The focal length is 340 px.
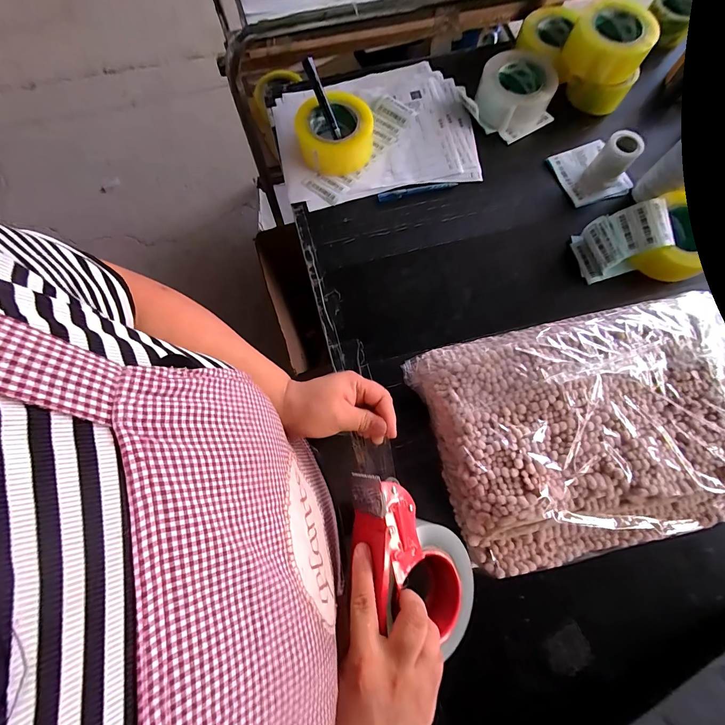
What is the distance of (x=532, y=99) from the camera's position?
567 millimetres

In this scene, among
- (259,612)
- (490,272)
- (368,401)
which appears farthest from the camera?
(490,272)

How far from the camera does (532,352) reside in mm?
412

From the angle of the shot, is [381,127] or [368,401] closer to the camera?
[368,401]

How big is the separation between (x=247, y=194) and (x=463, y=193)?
1269mm

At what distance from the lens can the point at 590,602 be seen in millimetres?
414

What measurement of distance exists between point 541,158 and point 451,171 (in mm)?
168

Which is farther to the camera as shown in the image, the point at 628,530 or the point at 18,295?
the point at 628,530

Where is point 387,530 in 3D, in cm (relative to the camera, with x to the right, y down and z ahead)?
(2.3, 15.0, 30.4)

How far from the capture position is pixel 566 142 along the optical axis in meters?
0.588

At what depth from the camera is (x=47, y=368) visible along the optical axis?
0.501 ft

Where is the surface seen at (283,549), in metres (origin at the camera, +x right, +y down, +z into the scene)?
(-0.052, 0.123, 0.224)

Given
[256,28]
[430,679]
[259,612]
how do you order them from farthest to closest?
1. [256,28]
2. [430,679]
3. [259,612]

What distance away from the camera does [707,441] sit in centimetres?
39.0

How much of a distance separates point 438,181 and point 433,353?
314 millimetres

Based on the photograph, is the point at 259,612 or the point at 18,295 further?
the point at 259,612

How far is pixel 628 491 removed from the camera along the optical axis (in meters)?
0.378

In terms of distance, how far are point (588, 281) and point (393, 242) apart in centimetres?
30.3

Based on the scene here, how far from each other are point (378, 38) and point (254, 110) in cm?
41.4

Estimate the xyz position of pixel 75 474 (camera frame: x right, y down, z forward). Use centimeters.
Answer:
(-12.8, 5.0, 15.3)

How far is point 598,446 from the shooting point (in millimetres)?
385

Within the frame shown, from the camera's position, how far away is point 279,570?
0.697 ft

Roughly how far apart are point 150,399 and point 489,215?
548 millimetres
